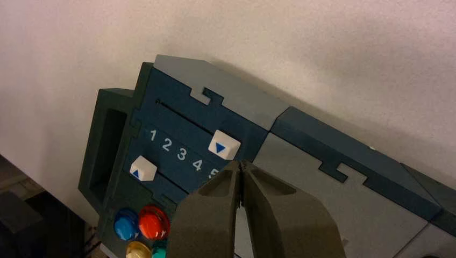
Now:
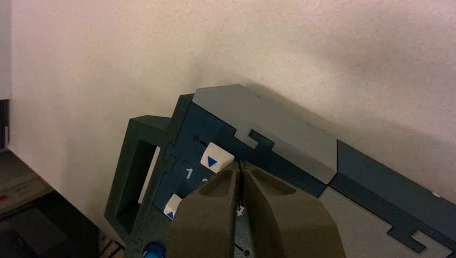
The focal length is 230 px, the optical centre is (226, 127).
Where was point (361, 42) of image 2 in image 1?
[309, 17]
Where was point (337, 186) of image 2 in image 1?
[279, 133]
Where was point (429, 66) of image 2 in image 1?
[365, 36]
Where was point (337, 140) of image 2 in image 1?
[291, 106]
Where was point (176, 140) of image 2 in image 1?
[141, 104]
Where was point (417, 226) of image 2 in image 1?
[341, 159]
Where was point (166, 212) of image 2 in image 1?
[132, 171]
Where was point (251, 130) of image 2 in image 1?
[205, 88]
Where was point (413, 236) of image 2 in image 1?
[338, 168]
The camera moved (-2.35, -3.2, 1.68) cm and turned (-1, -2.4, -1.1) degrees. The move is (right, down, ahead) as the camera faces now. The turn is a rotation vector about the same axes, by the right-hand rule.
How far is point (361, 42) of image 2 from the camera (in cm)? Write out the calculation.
Match in image 1: (309, 17)
Lens distortion: small
With the camera's turn undone = (309, 17) rotated by (1, 2.4, 1.1) degrees = (323, 12)
Shift in x = 323 − 361 = -38 px
Pixels from centre = 323 − 226 = 97 px
Depth = (focal length × move right − pixels from centre × move ahead) ÷ shift = (230 × (-2.35) − 97 × 1.68) ÷ (-38) = (-540.5 − 162.96) ÷ (-38) = -703.46 ÷ (-38) = 18.5 cm
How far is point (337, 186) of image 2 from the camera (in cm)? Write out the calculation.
Match in image 1: (279, 133)
Lens distortion: small
With the camera's turn undone = (279, 133) rotated by (1, 2.4, 1.1) degrees = (289, 130)
Shift in y = 130 − 186 = -56 px
Pixels from centre = 130 − 127 = 3 px
Depth = (focal length × move down − pixels from centre × move ahead) ÷ shift = (230 × (-3.2) − 3 × 1.68) ÷ (-56) = (-736 − 5.04) ÷ (-56) = -741.04 ÷ (-56) = 13.2 cm
